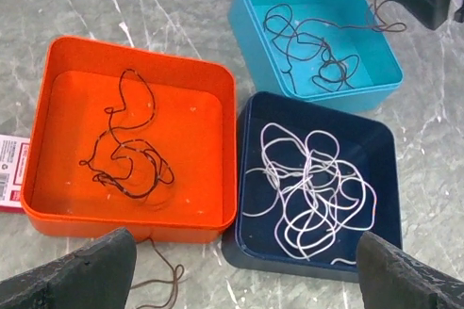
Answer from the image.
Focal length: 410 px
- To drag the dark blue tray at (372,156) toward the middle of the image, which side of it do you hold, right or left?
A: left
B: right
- A
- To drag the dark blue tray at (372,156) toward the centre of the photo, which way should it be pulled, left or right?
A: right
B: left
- B
